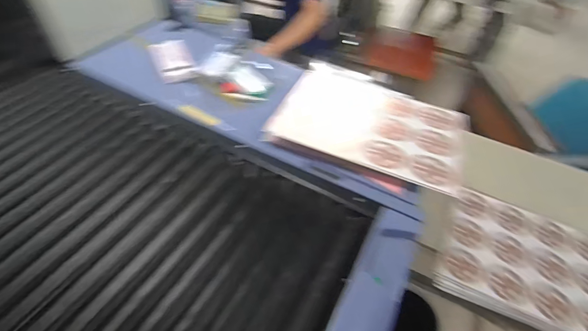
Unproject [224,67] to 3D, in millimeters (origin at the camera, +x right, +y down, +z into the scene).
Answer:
(-197, -272, 930)

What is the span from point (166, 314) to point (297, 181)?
33.1cm

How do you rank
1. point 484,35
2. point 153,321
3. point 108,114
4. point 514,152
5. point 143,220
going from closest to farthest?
point 153,321, point 143,220, point 108,114, point 514,152, point 484,35

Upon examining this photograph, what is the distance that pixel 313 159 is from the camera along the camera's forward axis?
0.699 m

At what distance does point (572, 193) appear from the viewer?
3.697 ft

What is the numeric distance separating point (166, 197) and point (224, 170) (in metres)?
0.127

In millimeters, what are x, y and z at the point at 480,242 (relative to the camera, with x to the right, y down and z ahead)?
(480, 200, 859)

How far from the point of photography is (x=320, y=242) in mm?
581

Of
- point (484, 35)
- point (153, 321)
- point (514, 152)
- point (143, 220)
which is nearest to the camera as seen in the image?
point (153, 321)

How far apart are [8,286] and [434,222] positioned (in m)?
0.893

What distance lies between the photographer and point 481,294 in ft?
2.491

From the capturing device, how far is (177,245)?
0.579 meters

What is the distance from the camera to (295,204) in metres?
0.631

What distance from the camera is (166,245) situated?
57.5cm

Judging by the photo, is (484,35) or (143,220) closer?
(143,220)

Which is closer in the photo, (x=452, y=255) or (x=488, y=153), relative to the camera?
(x=452, y=255)

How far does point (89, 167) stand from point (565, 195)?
142.5 cm

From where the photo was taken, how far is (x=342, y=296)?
1.741 ft

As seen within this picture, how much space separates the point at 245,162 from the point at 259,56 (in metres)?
0.458

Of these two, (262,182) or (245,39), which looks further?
(245,39)

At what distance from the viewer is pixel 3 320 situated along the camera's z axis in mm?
460

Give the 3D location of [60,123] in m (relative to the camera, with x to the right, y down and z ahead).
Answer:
(-0.540, -0.096, 0.749)

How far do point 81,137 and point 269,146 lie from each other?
0.411 m
